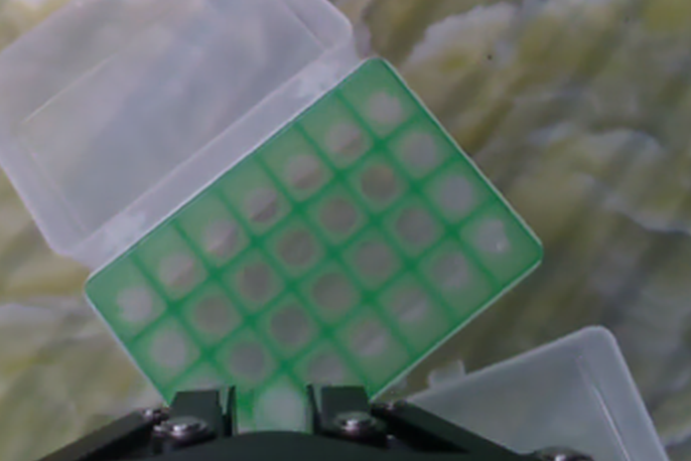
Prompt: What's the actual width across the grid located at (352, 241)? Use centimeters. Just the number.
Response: 8.4

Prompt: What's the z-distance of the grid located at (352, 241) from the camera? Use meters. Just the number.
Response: 0.285

